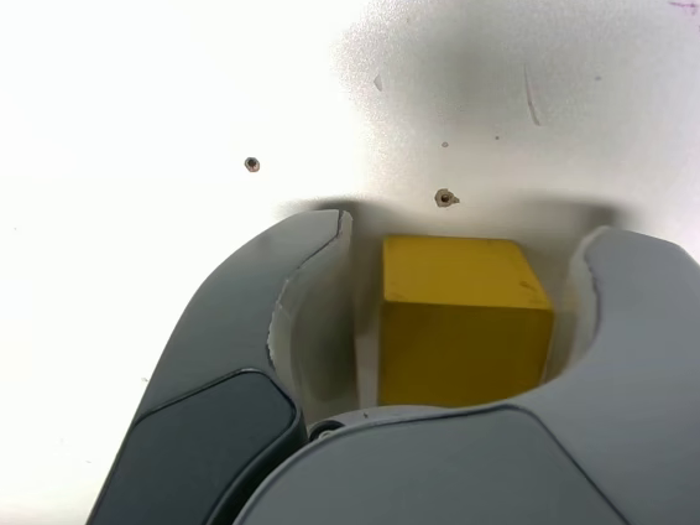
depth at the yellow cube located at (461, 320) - 11.1 centimetres
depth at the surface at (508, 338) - 11.2 centimetres
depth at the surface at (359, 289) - 15.6 centimetres
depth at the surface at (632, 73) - 12.4 centimetres
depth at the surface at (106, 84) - 13.4 centimetres
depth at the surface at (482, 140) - 13.4 centimetres
